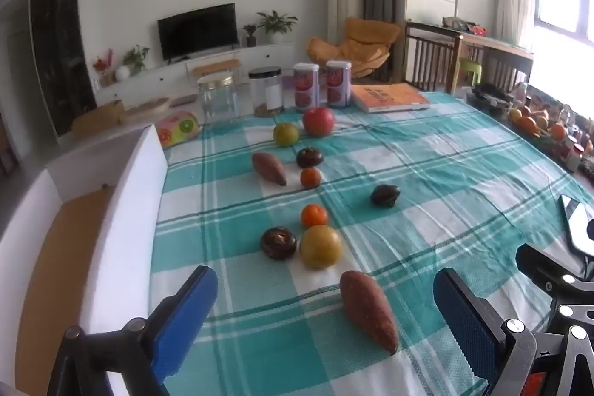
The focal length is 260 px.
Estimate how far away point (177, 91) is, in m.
2.345
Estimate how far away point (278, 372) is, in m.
0.201
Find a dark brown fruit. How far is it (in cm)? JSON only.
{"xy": [365, 303], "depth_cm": 22.6}
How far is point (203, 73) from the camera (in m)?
2.249
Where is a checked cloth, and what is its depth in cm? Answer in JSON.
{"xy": [278, 356], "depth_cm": 21.4}
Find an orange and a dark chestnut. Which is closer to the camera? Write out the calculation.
Orange: at (314, 214), depth: about 33.1 cm
Dark chestnut: at (278, 241), depth: about 30.1 cm
Comparison: 30.1 < 33.1
Answer: dark chestnut
